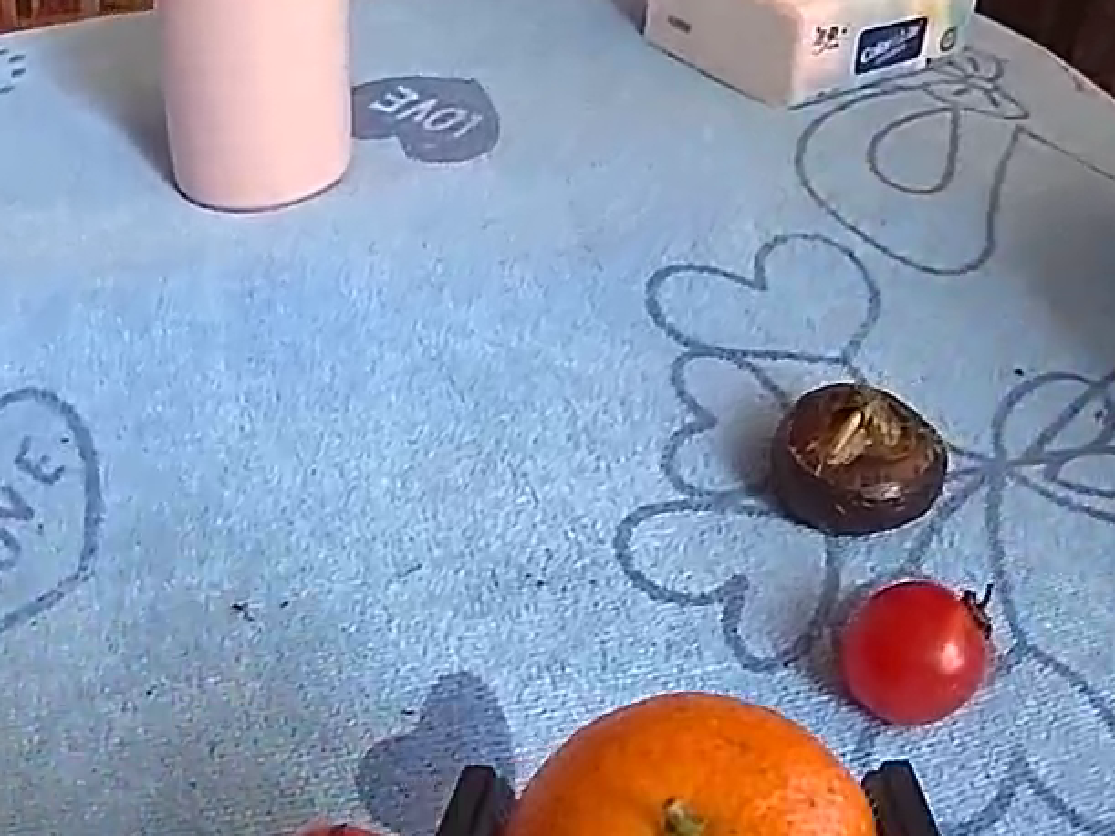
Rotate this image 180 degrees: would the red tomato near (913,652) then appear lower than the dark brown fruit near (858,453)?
No
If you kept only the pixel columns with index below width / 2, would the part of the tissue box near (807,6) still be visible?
No
